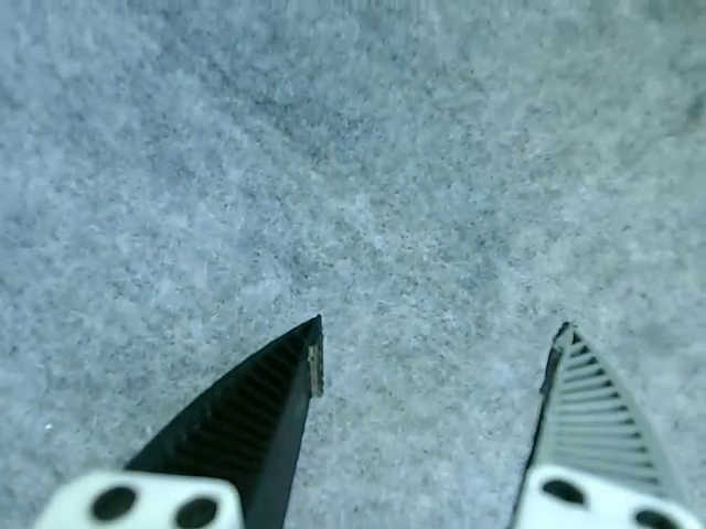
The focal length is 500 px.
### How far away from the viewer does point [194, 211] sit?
It's 12.8 cm away.

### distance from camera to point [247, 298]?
Maybe 13.5 cm.

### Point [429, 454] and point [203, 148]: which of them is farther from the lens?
Point [429, 454] is further away.

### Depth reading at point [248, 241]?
Close to 13.1 cm.

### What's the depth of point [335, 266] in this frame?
Somewhere near 13.5 cm.

